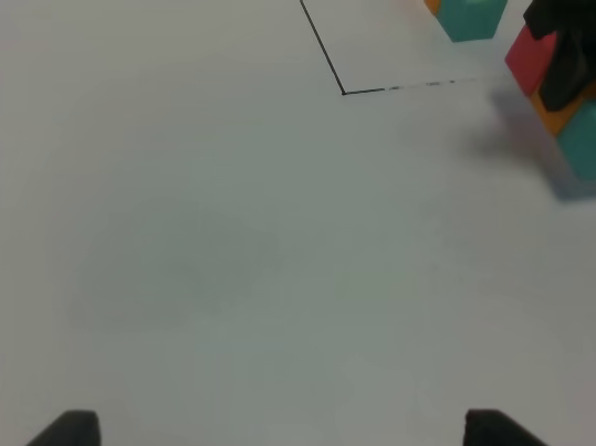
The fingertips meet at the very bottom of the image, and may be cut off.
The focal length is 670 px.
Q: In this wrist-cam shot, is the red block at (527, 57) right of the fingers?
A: yes
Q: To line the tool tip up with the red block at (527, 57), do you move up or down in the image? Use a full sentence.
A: As shown by the wrist cam, the gripper reaches the red block at (527, 57) in aim by moving up.
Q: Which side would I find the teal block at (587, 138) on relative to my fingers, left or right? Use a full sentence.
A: Compared with the jaws, the teal block at (587, 138) is off to the right.
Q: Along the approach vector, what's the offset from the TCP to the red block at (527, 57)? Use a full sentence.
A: In the pointing direction, the distance still to close between the jaws and the red block at (527, 57) is 15.3 in.
